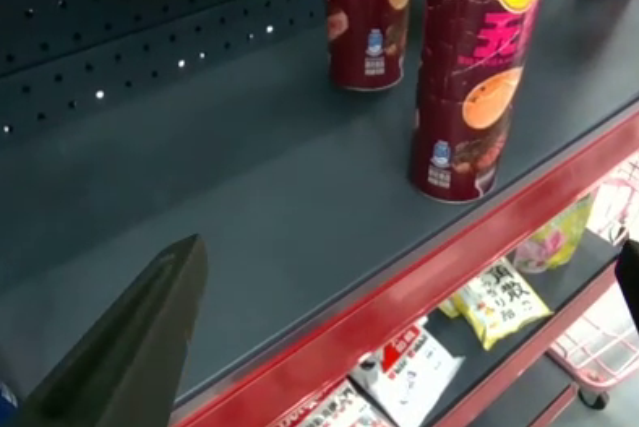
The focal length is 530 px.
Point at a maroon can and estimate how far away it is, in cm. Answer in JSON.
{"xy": [355, 65], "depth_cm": 42.9}
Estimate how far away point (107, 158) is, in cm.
41.6
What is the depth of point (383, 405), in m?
0.711
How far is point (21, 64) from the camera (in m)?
0.401
